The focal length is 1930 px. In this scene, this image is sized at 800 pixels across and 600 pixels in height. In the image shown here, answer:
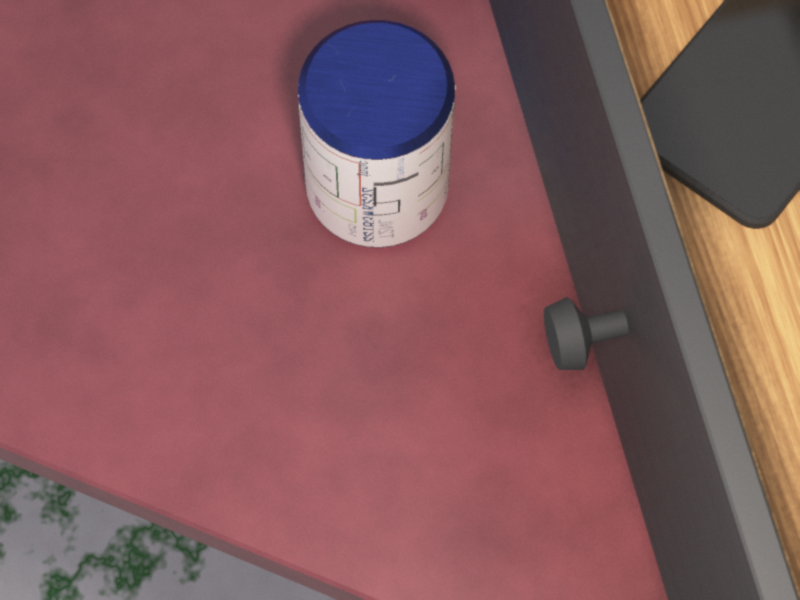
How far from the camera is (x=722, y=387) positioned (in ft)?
2.092

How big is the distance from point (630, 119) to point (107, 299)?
0.388 meters

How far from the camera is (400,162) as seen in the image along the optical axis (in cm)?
90.2

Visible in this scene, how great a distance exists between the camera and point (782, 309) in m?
0.802

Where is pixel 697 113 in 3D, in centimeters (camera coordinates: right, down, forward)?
(12.7, -8.0, 82.7)

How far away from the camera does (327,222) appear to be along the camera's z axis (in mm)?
984

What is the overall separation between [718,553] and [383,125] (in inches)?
12.43

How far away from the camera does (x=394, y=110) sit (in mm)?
900

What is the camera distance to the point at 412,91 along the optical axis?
904 mm

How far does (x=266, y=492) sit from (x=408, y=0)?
0.937 ft

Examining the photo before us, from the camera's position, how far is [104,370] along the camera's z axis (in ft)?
3.173

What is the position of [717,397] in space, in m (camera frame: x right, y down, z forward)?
(0.105, 0.032, 0.636)

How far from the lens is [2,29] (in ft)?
3.412

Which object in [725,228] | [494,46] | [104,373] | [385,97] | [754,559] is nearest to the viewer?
[754,559]

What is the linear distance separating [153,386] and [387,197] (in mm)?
152

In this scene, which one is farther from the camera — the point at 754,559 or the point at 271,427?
the point at 271,427

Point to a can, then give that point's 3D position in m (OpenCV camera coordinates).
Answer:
[376,131], at (-0.011, -0.078, 0.896)

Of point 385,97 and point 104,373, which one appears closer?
point 385,97
